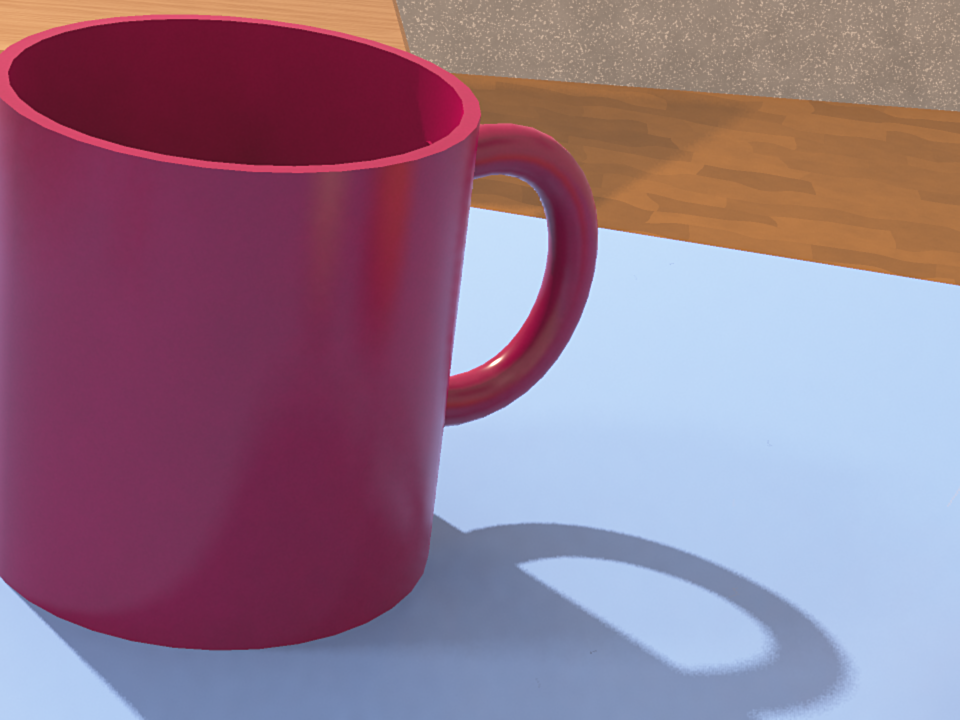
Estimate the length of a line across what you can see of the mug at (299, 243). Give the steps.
Physical size ≈ 11.9 cm
Opposite edges: (299, 24), (299, 643)
Size in the image = 643 - 24 = 619 px
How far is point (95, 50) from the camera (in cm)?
41.8
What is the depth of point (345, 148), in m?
0.435
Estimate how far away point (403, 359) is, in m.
0.386
